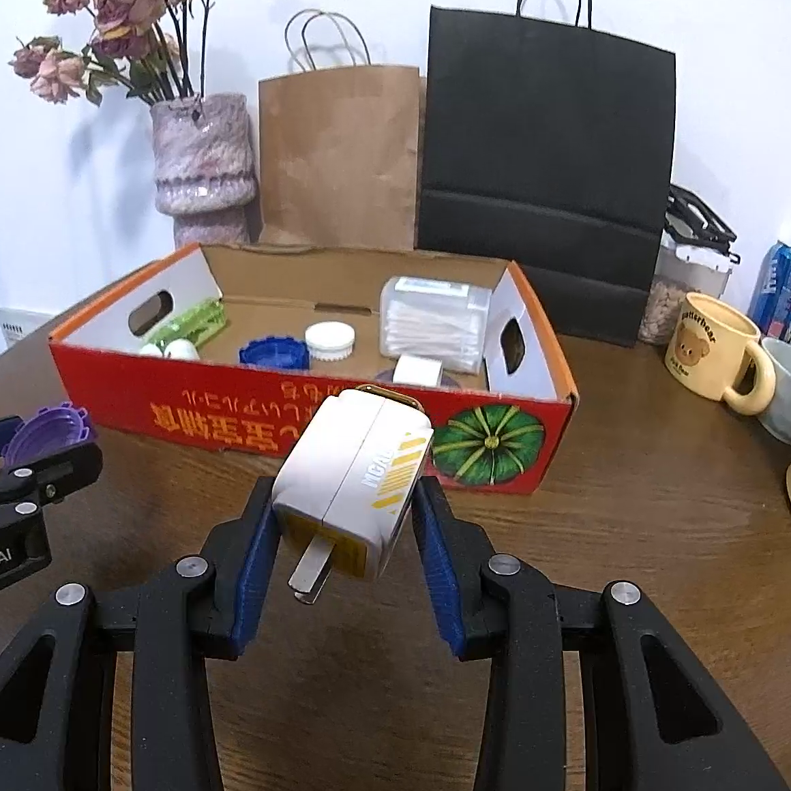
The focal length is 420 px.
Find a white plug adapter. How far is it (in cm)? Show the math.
Pixel: (340, 497)
Opposite edges: (279, 471), (404, 517)
Size in the image = sqrt((404 - 279)**2 + (517 - 471)**2) = 133 px
Real size ~ 3.3 cm
Distance = focal length * real size / size in the image = 420 * 3.3 / 133 = 10.4 cm
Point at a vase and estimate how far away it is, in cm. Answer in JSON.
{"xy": [204, 161], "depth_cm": 41.4}
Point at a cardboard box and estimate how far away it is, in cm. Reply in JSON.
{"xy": [499, 426], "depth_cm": 19.4}
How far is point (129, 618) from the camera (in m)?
0.06
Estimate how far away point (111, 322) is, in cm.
29.0
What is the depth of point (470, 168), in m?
0.35
